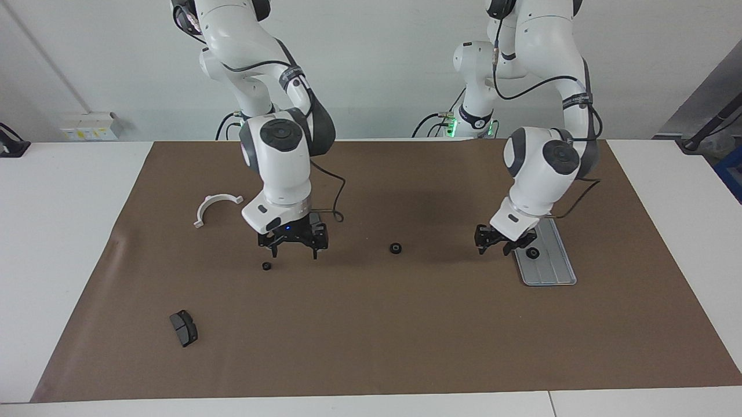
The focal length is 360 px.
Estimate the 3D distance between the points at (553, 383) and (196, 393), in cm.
78.7
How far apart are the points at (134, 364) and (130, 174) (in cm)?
61.1
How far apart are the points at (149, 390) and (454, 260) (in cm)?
78.0
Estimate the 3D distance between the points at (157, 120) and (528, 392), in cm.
207.7
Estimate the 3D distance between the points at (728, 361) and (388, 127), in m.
1.636
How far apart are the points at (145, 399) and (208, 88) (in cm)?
146.0
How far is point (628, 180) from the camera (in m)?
1.160
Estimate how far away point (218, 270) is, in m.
0.943
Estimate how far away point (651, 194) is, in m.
1.131
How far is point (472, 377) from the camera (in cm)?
80.3
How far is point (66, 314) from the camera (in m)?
0.865
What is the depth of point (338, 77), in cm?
175.8
